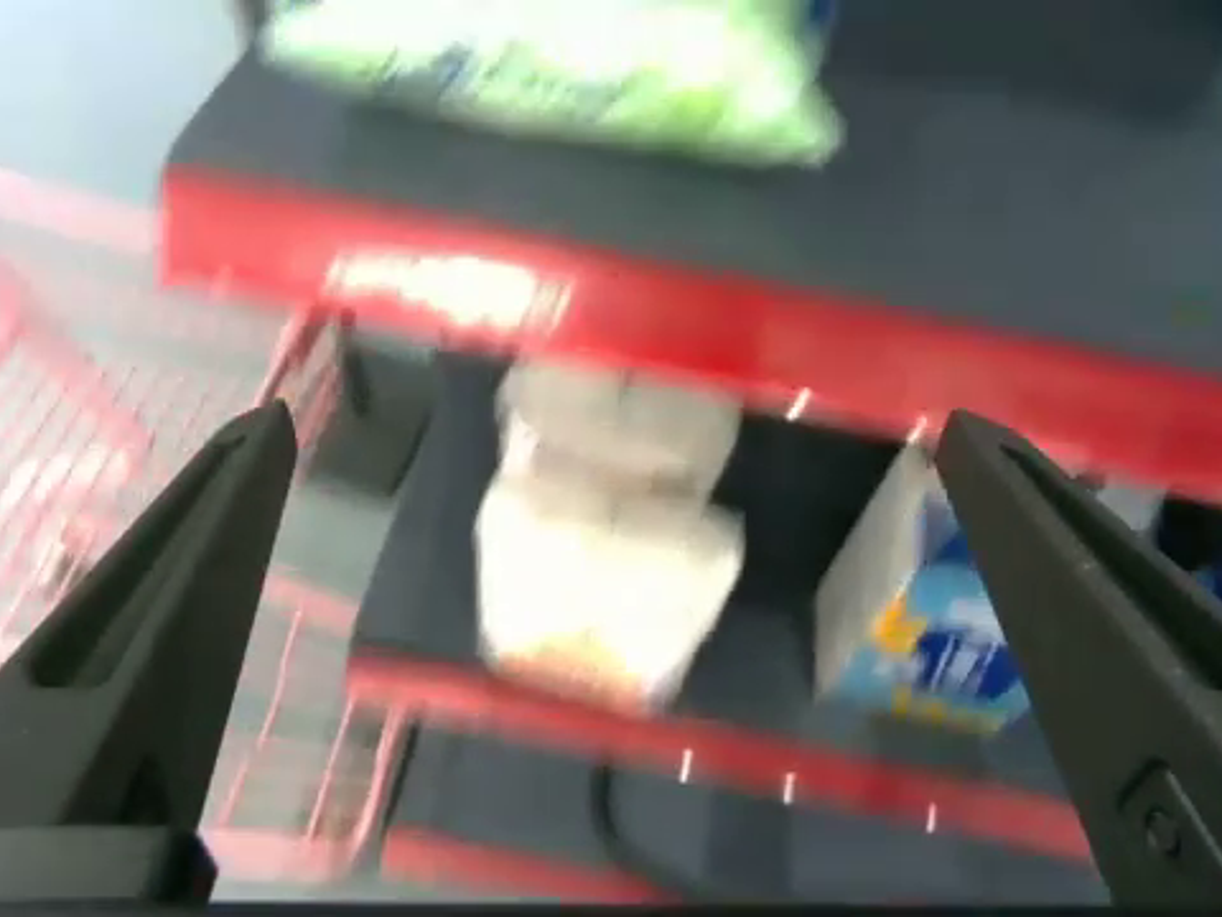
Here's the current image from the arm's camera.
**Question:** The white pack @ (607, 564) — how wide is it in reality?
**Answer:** Approx. 150 millimetres.

